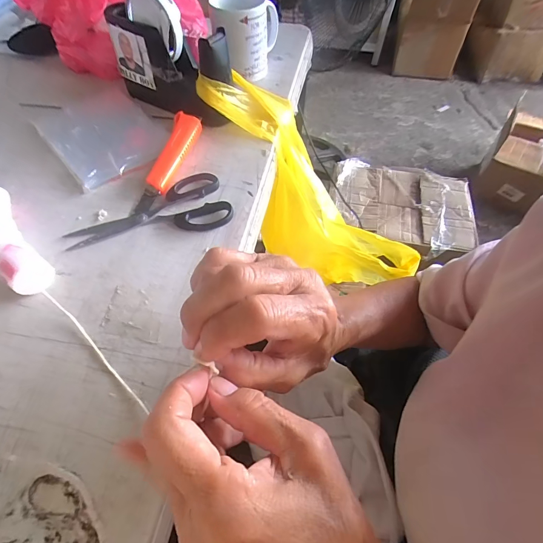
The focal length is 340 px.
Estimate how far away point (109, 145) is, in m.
0.459
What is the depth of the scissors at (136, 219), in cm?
36.9
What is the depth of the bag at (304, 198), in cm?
45.7
